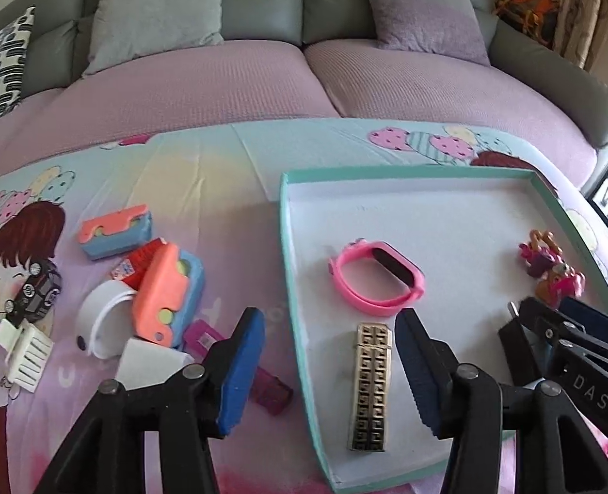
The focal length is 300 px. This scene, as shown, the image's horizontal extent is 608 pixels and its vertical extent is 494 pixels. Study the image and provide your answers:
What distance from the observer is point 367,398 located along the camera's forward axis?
15.0 cm

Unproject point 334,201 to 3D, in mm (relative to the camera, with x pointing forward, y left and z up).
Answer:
(260, -27, 40)

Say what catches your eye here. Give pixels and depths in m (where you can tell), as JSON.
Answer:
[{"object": "white band", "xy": [101, 318]}, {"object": "gold patterned lighter", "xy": [372, 386], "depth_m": 0.154}, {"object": "teal-rimmed tray", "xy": [286, 245], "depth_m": 0.201}, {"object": "cartoon-print cloth", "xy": [183, 176], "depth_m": 0.281}, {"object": "small black toy car", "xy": [36, 293]}]

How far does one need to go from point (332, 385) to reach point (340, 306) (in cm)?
5.5

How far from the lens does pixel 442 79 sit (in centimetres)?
50.8

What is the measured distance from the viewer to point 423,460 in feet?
0.448

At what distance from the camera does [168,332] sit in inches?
6.83

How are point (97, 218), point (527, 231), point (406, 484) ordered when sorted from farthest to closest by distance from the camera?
point (527, 231) → point (97, 218) → point (406, 484)

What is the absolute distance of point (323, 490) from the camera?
0.128 m

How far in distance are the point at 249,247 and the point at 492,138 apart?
0.390m

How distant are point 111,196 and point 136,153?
0.248ft

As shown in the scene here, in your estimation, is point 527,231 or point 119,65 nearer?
point 527,231

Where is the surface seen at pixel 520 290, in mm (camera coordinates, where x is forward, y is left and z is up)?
(206, -184, -39)

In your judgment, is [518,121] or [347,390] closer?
[347,390]

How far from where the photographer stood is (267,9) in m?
0.670

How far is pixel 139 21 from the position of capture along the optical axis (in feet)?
1.677

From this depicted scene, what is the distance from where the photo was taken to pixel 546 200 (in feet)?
0.828
